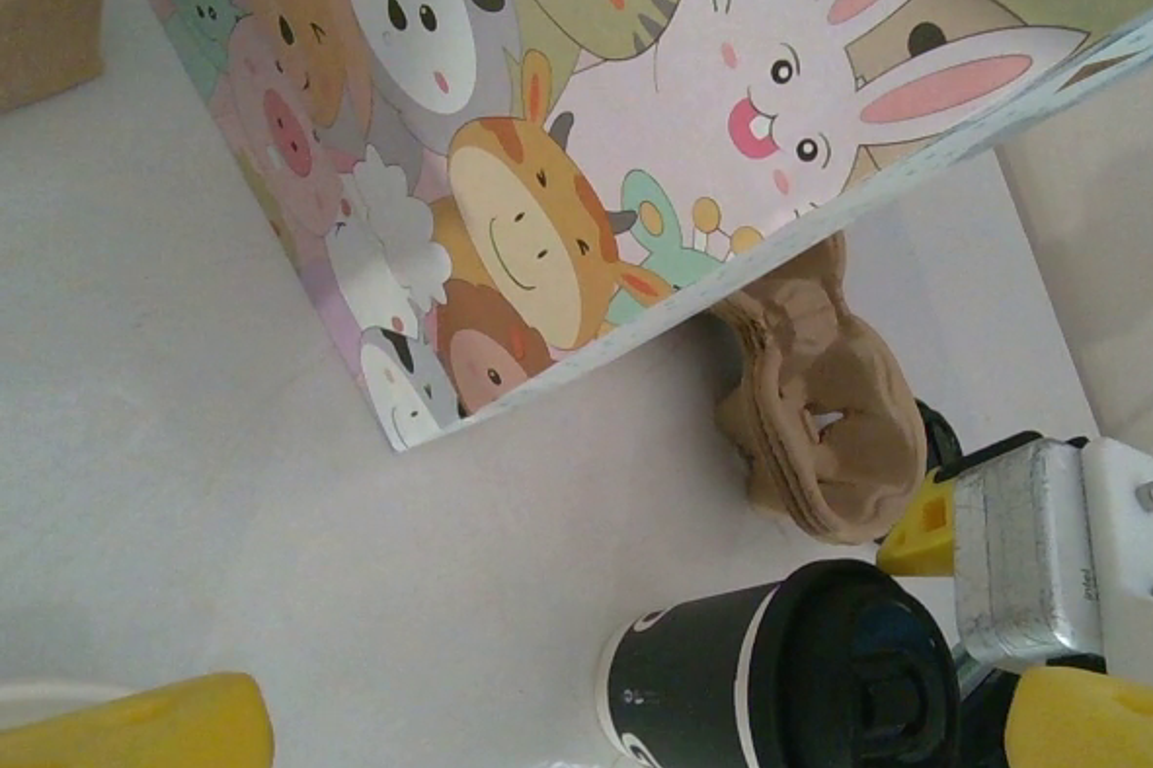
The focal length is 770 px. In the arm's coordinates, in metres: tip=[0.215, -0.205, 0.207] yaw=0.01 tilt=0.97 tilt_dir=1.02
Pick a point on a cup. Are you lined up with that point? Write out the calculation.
Cup: pixel (800, 696)
Spot straight below the gripper: (263, 694)
Offset right in the image ≈ 0.120 m
Offset up in the image ≈ -0.001 m
Image right, in the arm's axes = (cos(yaw), sin(yaw)) = (cos(0.01), sin(0.01)) = (1.000, 0.010)
Image up, in the arm's axes = (-sin(yaw), cos(yaw)) = (-0.010, 1.000)
Move = offset right · image right + offset up · image up = 0.120 · (1.000, 0.010) + (-0.001) · (-0.010, 1.000) = (0.120, 0.000) m
Goal = tip + move = (0.215, -0.205) + (0.120, 0.000) = (0.335, -0.205) m
Distance to move = √(0.120² + 0.000²) = 0.120 m
Lined up (within 0.02 m)? 0.120 ≥ 0.02, so no
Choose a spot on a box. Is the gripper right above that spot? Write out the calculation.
Box: pixel (514, 162)
Spot straight below the gripper: (263, 694)
Offset right in the image ≈ 0.008 m
Offset up in the image ≈ 0.117 m
Image right, in the arm's axes = (cos(yaw), sin(yaw)) = (cos(0.01), sin(0.01)) = (1.000, 0.010)
Image up, in the arm's axes = (-sin(yaw), cos(yaw)) = (-0.010, 1.000)
Move = offset right · image right + offset up · image up = 0.008 · (1.000, 0.010) + 0.117 · (-0.010, 1.000) = (0.007, 0.117) m
Goal = tip + move = (0.215, -0.205) + (0.007, 0.117) = (0.222, -0.088) m
Distance to move = √(0.007² + 0.117²) = 0.117 m
Lined up (within 0.02 m)? 0.117 ≥ 0.02, so no
